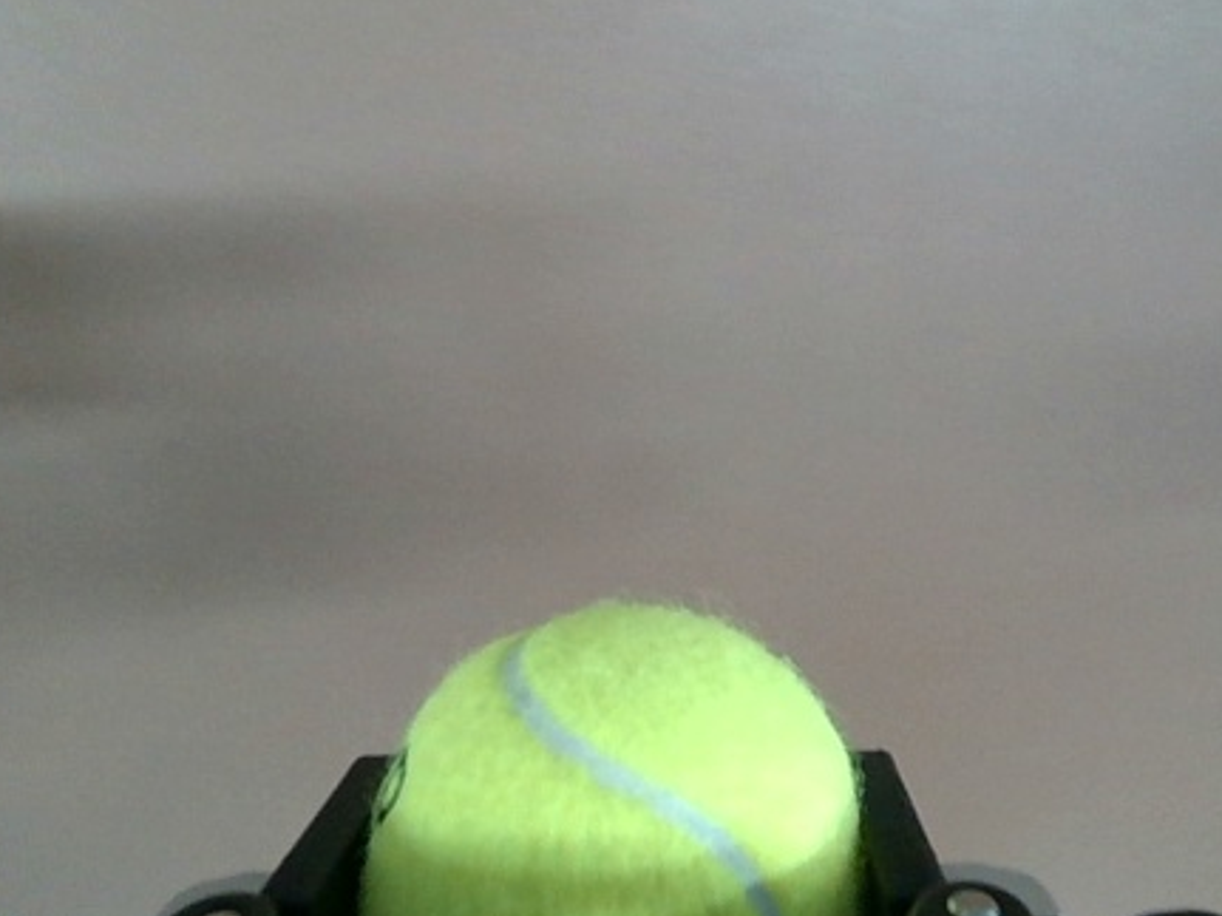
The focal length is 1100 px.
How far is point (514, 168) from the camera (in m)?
0.391
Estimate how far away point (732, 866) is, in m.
0.114
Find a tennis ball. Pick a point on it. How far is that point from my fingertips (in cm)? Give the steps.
Where the fingertips would meet: pixel (623, 795), depth ~ 16.4 cm
Tennis ball: pixel (611, 880), depth ~ 11.2 cm
Forward = object depth - fingertip depth = 11.2 - 16.4 = -5.2 cm
Right of the fingertips ~ 0.2 cm
Down from the fingertips ~ -1.0 cm
Total distance = sqrt(forward**2 + right**2 + down**2) = sqrt((-5.2)**2 + 0.2**2 + (-1.0)**2) = 5.3 cm
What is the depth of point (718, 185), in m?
0.398
